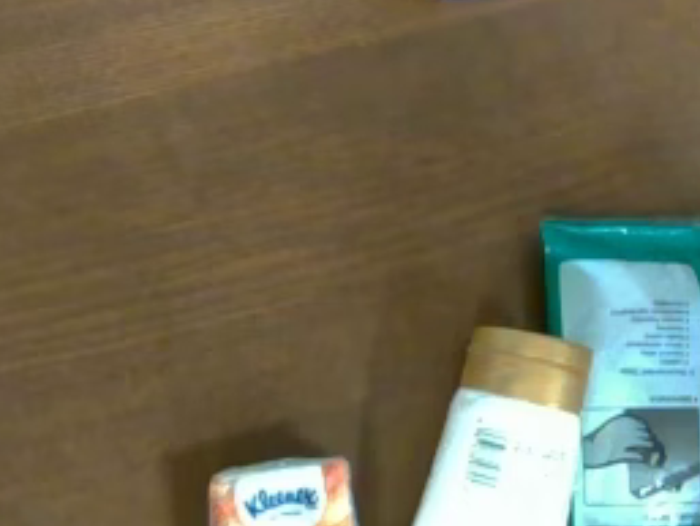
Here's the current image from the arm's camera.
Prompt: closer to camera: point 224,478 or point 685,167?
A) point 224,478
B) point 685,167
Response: A) point 224,478

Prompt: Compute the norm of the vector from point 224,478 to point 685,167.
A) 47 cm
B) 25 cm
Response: B) 25 cm

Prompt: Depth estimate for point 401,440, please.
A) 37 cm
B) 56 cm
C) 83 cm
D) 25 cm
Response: A) 37 cm

